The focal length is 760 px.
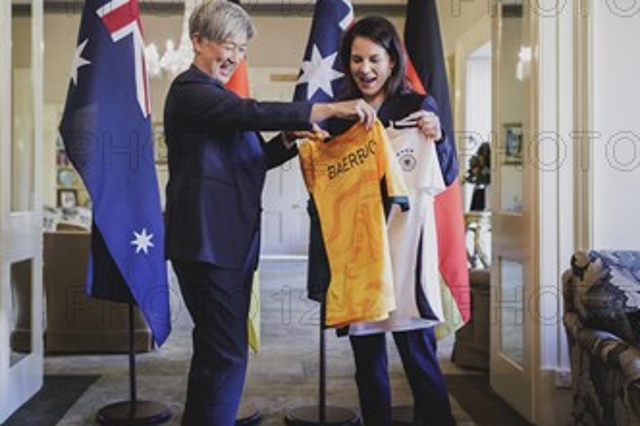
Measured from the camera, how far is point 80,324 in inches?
184

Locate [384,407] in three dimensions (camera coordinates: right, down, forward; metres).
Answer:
(0.20, 0.62, 2.45)

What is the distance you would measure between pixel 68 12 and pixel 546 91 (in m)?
7.53

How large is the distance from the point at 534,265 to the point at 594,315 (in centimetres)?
71

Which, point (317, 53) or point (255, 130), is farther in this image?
point (317, 53)

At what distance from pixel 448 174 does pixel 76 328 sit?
10.1 ft

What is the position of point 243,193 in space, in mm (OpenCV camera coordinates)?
(-222, -56, 2194)

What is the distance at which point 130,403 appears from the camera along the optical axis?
335 centimetres

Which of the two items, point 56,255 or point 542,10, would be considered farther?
point 56,255

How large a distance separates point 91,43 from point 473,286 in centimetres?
246

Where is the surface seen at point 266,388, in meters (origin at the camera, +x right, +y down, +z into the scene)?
(-0.28, 0.90, 3.91)

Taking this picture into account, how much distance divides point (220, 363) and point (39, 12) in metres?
2.36

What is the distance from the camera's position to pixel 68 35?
30.7 feet

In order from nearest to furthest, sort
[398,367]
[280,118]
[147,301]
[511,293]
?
1. [280,118]
2. [147,301]
3. [511,293]
4. [398,367]

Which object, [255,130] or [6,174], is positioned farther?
[6,174]

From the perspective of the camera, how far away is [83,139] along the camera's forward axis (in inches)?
115

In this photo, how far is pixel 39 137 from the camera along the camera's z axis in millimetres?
3712

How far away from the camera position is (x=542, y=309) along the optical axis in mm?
3227

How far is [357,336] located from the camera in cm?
236

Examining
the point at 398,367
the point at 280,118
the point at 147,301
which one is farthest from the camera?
the point at 398,367

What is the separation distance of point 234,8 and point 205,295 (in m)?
0.84

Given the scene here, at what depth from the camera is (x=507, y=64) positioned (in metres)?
3.66

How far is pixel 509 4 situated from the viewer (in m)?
3.64
